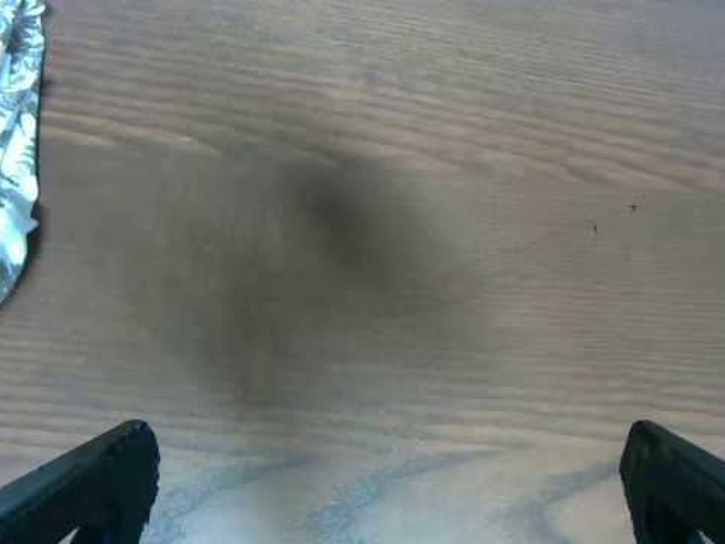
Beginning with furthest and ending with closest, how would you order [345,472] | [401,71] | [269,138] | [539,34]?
1. [539,34]
2. [401,71]
3. [269,138]
4. [345,472]

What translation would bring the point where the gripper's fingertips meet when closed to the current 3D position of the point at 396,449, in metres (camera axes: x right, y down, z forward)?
(0.016, 0.065, 0.178)

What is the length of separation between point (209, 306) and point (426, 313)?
12.9cm

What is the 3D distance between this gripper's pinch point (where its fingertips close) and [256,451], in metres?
0.190

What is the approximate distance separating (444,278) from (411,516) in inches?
5.45

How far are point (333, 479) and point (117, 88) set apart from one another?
0.276 m

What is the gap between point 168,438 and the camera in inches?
10.26

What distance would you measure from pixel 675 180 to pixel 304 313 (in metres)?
0.296

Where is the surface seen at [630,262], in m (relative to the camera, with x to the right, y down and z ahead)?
(0.186, -0.007, 0.332)

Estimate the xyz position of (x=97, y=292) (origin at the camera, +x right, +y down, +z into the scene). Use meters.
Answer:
(-0.148, 0.011, 0.279)

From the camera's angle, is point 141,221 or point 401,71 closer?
point 141,221

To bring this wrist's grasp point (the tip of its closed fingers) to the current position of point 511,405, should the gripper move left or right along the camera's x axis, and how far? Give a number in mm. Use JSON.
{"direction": "right", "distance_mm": 86}

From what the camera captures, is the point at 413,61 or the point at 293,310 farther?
the point at 413,61

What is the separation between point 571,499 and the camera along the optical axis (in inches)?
10.89

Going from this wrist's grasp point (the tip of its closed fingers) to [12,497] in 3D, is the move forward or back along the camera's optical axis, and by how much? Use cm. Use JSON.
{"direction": "back", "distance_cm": 2.8}

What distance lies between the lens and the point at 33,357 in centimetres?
26.5

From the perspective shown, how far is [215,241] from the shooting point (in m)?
0.298

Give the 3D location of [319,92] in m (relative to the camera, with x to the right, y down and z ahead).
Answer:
(-0.030, -0.124, 0.341)

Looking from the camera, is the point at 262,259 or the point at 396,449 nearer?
the point at 396,449

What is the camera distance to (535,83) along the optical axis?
0.370 meters

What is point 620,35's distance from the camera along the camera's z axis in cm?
39.9

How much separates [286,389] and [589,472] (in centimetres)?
18.5

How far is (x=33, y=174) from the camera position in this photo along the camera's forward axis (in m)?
0.291

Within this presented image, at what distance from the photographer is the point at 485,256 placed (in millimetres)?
319

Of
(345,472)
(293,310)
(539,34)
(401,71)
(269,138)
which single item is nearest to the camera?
(345,472)

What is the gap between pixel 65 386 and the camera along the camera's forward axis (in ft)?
0.860

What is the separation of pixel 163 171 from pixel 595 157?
30.1cm
